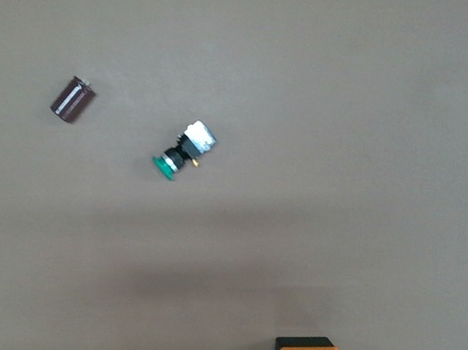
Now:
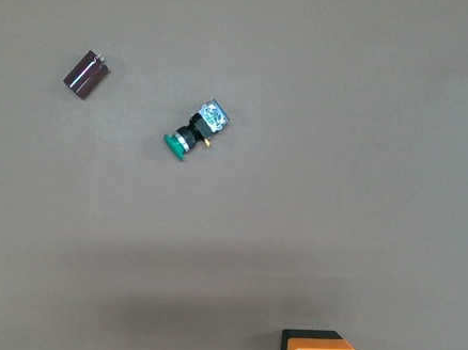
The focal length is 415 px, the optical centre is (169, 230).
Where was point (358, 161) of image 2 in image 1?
[346, 174]
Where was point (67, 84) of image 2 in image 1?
[53, 110]
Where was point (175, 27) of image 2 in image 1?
[159, 47]
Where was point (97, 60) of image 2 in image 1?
[82, 85]
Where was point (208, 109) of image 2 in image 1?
[195, 130]
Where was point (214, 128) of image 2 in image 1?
[201, 149]
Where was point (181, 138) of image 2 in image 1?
[168, 159]
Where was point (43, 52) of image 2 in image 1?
[28, 78]
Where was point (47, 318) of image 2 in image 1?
[48, 335]
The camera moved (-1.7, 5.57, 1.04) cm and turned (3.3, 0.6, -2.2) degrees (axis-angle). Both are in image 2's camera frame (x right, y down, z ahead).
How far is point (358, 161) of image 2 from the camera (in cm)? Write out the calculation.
Match in image 1: (346, 174)
Lens distortion: small
With the camera's turn undone = (346, 174) rotated by (-3.3, -0.6, 2.2) degrees = (341, 205)
Parallax in y = 205 - 161 = 44 px
Pixels from centre = 205 - 230 = -25 px
Depth = (focal length * move down - pixels from centre * move ahead) / parallax = (415 * 5.57 - (-25) * 1.04) / 44 = (2311.55 - (-26)) / 44 = 2337.55 / 44 = 53.1 cm
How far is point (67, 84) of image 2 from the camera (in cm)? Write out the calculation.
Match in image 1: (53, 110)
Lens distortion: small
With the camera's turn undone = (53, 110) rotated by (-3.3, -0.6, 2.2) degrees = (54, 131)
Parallax in y = 131 - 84 = 47 px
Pixels from centre = 131 - 230 = -99 px
Depth = (focal length * move down - pixels from centre * move ahead) / parallax = (415 * 5.57 - (-99) * 1.04) / 47 = (2311.55 - (-102.96)) / 47 = 2414.51 / 47 = 51.4 cm
